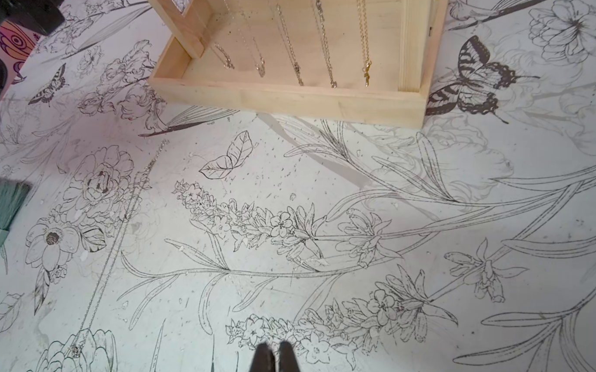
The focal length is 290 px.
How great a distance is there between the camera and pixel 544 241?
0.211 m

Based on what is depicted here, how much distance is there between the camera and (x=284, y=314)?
0.764 feet

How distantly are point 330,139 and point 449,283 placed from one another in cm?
14.7

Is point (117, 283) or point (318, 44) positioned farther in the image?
point (318, 44)

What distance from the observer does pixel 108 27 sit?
489mm

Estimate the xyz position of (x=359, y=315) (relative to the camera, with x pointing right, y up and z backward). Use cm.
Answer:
(4.4, -9.0, -22.0)

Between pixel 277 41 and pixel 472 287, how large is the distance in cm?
30.4

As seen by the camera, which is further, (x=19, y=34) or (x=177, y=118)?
(x=19, y=34)

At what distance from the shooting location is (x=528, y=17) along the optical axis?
0.918 ft

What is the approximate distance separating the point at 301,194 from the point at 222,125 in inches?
5.04

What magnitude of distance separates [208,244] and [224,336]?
0.079 meters

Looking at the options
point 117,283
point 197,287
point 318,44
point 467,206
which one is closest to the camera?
point 467,206

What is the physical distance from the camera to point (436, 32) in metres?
0.256

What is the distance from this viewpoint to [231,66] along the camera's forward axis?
359 millimetres

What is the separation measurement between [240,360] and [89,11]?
2.098 feet

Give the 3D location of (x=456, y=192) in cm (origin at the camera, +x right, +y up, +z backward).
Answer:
(12.0, -0.5, -23.7)

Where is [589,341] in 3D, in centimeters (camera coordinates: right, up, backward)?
(16.9, -8.6, -18.6)

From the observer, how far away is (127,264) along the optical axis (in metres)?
0.290

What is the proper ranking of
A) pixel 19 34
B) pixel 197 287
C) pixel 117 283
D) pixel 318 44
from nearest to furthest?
pixel 197 287, pixel 117 283, pixel 318 44, pixel 19 34

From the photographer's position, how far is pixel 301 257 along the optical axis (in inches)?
9.74

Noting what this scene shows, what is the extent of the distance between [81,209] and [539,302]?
0.445 metres

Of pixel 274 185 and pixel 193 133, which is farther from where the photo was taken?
pixel 193 133

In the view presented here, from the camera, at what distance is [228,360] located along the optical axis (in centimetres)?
23.0
